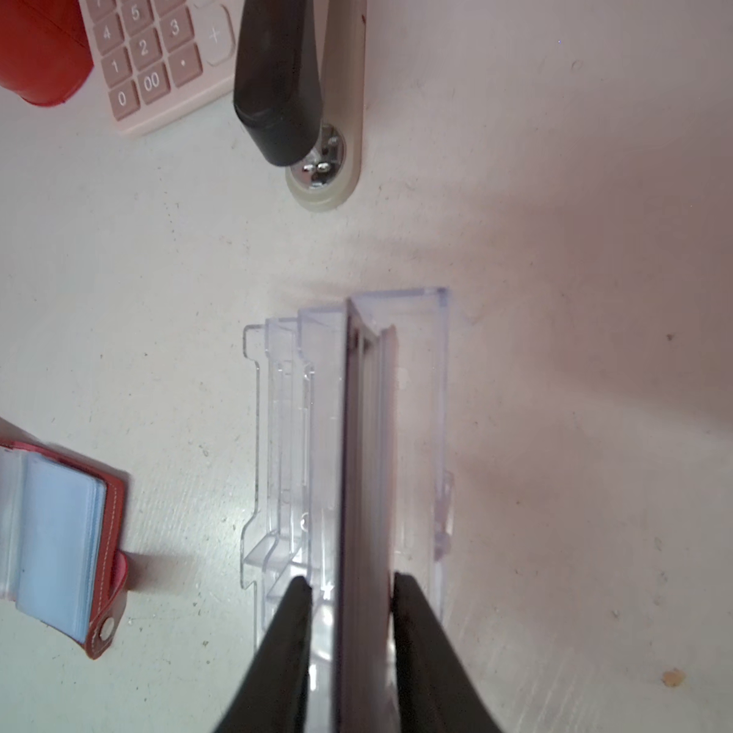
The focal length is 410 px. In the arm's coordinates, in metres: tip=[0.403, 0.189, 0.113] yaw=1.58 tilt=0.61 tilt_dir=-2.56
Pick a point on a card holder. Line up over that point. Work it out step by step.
Card holder: at (24, 510)
Spot straight below the gripper: (417, 491)
Gap right in the picture ≈ -0.255 m
Gap up in the picture ≈ -0.031 m
Picture right, in the arm's axes = (cos(yaw), sin(yaw)) = (cos(1.58), sin(1.58)) = (-0.009, 1.000)
Picture up, in the arm's axes = (-sin(yaw), cos(yaw)) = (-1.000, -0.009)
Move = gap right * picture right + gap up * picture up = -0.255 * (-0.009, 1.000) + (-0.031) * (-1.000, -0.009) = (0.033, -0.255) m
New position = tip + move = (0.403, 0.189) + (0.033, -0.255) = (0.436, -0.066) m
Distance to move = sqrt(0.033^2 + (-0.255)^2) = 0.257 m
Already lined up (within 0.02 m)? 0.257 >= 0.02, so no
